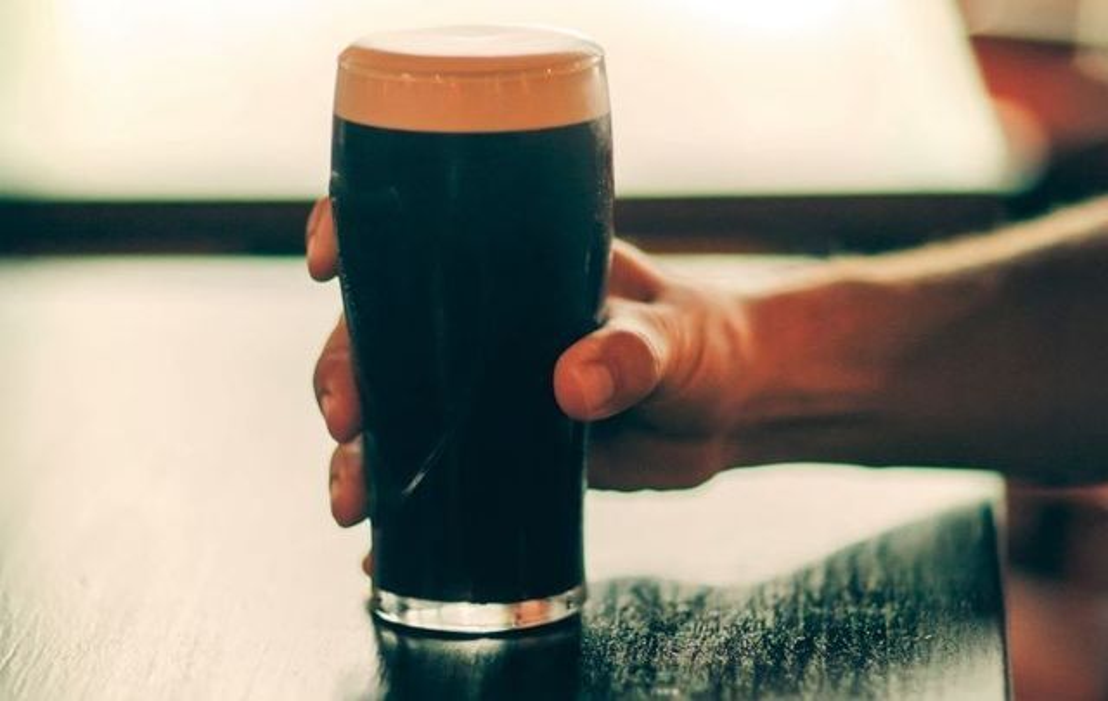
longest side of the pint glass: 6.2in
the pint glass depth: 28.2in
